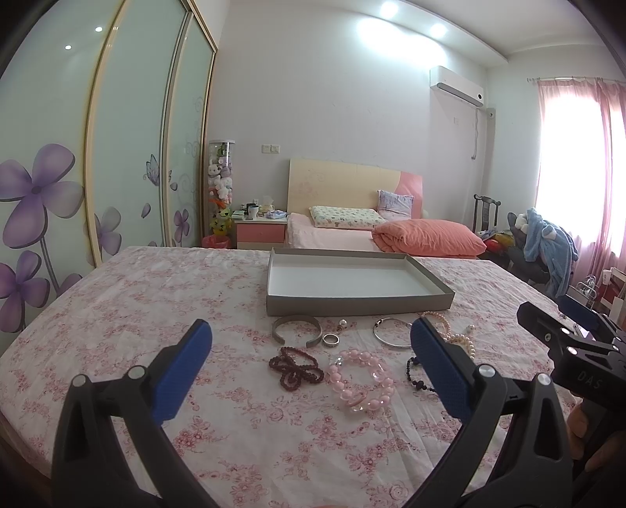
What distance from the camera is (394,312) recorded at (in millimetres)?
372

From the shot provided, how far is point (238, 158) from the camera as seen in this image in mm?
2214

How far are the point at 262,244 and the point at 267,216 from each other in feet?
0.879

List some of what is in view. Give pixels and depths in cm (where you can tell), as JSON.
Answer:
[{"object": "bed", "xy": [352, 235], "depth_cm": 190.4}, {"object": "shallow grey box", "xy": [274, 305], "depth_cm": 34.1}, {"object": "pink bead bracelet", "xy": [362, 381]}, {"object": "dark red bead bracelet", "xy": [296, 367]}, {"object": "nightstand", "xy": [260, 231], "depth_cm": 213.4}, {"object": "silver cuff", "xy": [296, 325], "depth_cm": 33.3}]

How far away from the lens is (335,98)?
211.9 cm

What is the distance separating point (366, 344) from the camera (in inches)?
11.99

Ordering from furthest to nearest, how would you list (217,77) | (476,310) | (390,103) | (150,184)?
(390,103) > (217,77) > (150,184) > (476,310)

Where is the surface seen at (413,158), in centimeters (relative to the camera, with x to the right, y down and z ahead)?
(117.3, -112.7, 245.6)

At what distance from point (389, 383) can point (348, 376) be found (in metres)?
0.048

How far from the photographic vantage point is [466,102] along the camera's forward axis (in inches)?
88.49

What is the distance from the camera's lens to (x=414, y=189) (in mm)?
2489

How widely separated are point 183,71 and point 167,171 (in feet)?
2.746

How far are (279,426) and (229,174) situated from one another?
7.376 ft

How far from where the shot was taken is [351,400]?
0.213 meters

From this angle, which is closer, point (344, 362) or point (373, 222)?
point (344, 362)

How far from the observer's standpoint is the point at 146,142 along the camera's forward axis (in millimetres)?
1070

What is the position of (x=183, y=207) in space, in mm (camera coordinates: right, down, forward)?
(-1085, -404, 1799)

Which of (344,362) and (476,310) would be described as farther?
(476,310)
